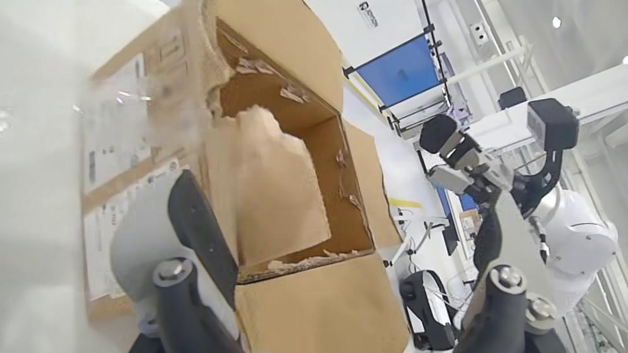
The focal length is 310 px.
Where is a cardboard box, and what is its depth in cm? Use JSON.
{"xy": [242, 45], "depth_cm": 31.6}
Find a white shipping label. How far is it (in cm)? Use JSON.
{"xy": [100, 225], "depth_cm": 25.0}
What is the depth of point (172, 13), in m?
0.24
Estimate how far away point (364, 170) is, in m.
0.55
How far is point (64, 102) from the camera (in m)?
0.28
